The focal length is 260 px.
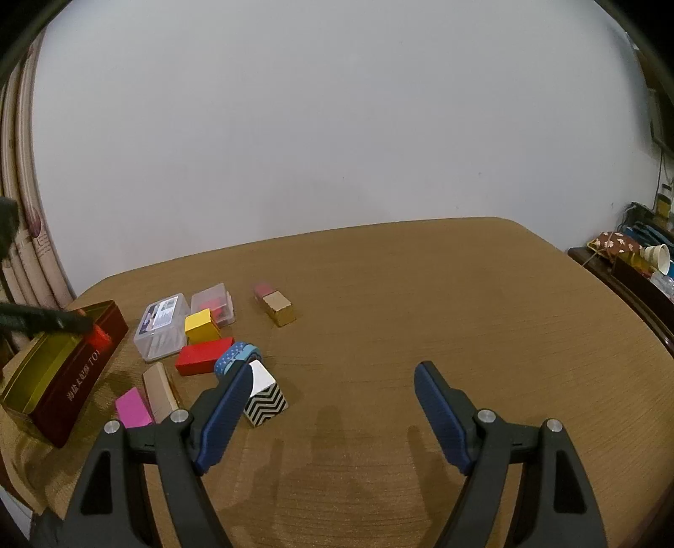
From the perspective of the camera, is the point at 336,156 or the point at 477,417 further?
the point at 336,156

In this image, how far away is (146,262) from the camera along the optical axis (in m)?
0.603

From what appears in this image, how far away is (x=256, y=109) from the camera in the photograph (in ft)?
1.377

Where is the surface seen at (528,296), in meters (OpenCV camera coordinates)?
(0.228, 0.009, 0.240)

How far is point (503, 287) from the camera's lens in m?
0.264

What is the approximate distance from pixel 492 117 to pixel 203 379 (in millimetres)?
688

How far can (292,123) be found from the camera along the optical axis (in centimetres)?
43.6

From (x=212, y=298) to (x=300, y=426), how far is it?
0.204 meters

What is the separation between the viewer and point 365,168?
0.480 metres

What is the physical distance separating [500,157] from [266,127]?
1.706 feet

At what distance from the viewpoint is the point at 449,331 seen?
0.221 m

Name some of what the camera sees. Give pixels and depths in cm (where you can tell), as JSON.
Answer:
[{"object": "red block", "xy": [204, 361], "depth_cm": 20.8}, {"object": "zigzag cube", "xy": [265, 398], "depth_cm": 16.0}, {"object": "silver box", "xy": [158, 392], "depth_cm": 17.2}, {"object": "blue tape roll", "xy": [236, 356]}, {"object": "pink block", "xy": [132, 408], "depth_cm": 16.8}, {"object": "gold lipstick box", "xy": [276, 307], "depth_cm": 26.2}]

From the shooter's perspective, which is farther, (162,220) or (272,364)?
(162,220)

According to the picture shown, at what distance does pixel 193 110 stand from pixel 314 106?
28.4 cm

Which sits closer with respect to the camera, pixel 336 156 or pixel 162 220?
pixel 336 156

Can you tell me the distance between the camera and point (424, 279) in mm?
306

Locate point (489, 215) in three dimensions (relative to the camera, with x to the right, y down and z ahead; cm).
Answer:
(36.5, -17.3, 50.9)

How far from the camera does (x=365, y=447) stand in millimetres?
141
